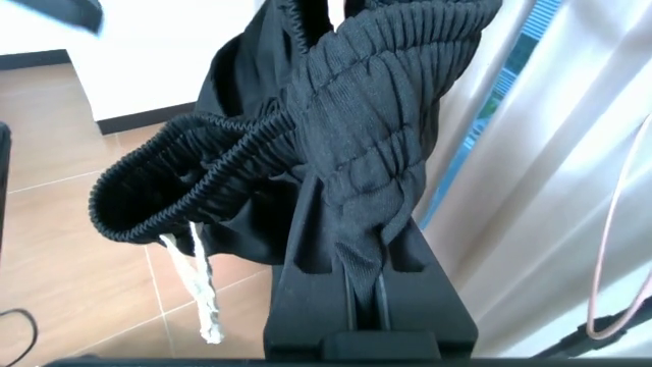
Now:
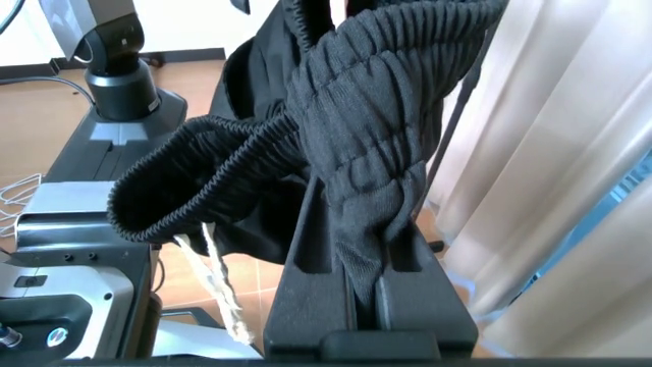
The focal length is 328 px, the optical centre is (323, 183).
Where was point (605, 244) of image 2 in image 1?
[463, 199]
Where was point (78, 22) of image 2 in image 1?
out of view
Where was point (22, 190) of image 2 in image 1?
out of view
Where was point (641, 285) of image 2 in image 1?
[491, 227]
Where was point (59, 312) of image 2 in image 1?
out of view
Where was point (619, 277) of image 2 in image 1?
[476, 224]
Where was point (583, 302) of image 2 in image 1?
[456, 249]
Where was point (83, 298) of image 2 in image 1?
out of view
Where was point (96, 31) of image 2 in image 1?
out of view
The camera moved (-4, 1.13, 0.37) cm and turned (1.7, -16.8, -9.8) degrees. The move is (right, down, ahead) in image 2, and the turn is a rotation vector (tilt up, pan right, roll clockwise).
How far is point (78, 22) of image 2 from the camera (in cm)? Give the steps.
Same point in image 1: out of view, so can't triangulate
Depth by eye ≈ 38.6 cm
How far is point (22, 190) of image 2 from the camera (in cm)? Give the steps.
Same point in image 1: out of view, so can't triangulate
Depth by eye ≈ 154.9 cm
